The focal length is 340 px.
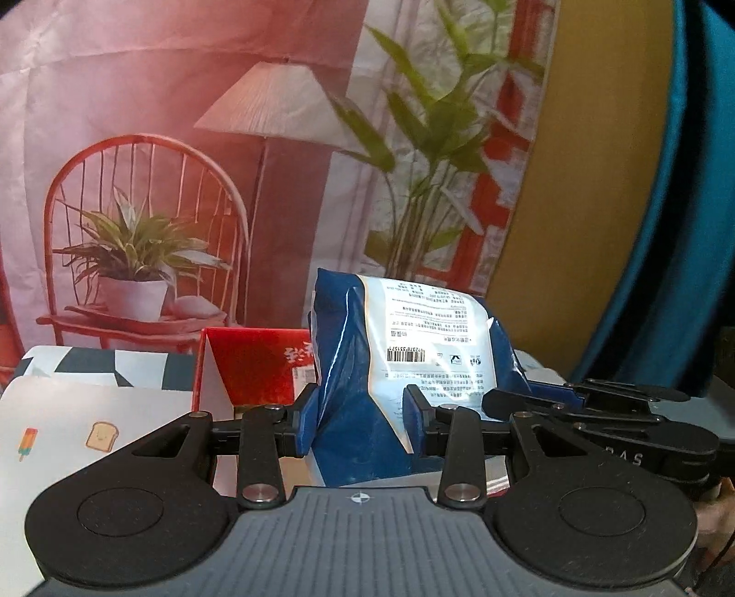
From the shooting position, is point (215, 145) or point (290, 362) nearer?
point (290, 362)

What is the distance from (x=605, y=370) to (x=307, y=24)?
0.92 m

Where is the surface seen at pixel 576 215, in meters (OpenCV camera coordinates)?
(0.461, -0.198, 0.612)

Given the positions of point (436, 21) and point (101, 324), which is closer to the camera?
point (436, 21)

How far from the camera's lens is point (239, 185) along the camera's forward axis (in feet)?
1.67

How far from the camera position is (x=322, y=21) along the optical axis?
1.303 feet

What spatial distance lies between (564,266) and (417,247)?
1.127 feet

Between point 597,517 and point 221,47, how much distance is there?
60.8 centimetres

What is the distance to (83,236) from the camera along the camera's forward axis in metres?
0.45

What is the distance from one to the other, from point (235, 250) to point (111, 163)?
278 mm

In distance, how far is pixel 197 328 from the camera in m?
0.61

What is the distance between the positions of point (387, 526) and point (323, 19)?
60.2 cm

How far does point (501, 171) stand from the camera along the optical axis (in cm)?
60.9

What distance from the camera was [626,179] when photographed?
1.747ft

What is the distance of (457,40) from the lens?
454 mm

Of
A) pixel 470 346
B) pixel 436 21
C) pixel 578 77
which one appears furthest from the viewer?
pixel 578 77

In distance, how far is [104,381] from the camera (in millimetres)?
387

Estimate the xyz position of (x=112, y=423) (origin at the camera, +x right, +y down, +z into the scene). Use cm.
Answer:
(-31.3, 14.6, 33.3)

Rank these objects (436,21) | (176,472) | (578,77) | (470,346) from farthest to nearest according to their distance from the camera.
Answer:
(578,77), (436,21), (470,346), (176,472)

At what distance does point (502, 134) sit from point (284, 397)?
1.976 ft

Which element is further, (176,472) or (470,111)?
(470,111)

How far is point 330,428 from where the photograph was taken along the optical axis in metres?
0.15

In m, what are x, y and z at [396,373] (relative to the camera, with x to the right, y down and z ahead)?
(0.017, 0.032, 0.168)
